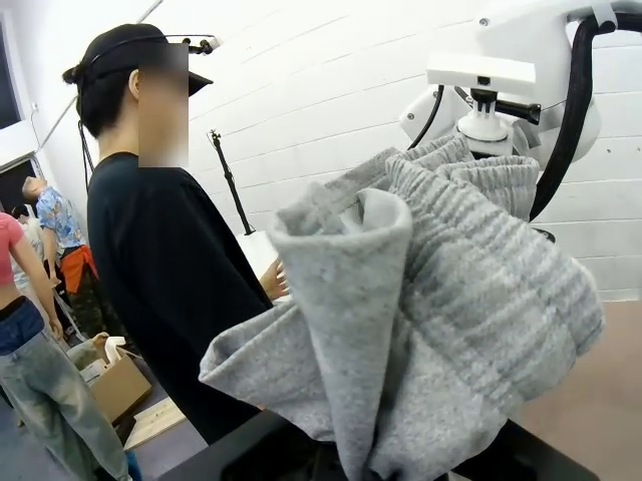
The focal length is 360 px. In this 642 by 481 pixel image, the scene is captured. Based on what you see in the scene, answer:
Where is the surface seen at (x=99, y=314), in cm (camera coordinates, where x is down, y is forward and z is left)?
(60.8, 273.2, 192.8)

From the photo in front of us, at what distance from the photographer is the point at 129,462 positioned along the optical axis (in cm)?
162.9

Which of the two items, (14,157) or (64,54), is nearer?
(64,54)

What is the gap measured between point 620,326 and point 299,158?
1822 millimetres

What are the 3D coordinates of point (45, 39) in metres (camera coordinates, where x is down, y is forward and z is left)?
(-2.541, 2.996, 3.391)

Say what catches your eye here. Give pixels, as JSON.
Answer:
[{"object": "band", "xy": [492, 246]}]

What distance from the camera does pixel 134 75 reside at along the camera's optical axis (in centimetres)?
48.1

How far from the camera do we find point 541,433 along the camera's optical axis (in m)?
0.43

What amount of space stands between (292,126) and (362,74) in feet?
1.74

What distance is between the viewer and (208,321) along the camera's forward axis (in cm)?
41.9

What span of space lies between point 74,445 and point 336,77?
2.41 metres

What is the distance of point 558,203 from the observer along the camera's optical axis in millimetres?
1456

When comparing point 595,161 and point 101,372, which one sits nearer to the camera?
point 595,161

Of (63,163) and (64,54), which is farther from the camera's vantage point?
(63,163)

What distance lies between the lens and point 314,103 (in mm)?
1860

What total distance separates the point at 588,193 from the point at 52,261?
12.104 ft

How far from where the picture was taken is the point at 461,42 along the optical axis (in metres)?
1.36

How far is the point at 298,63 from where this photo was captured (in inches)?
70.79
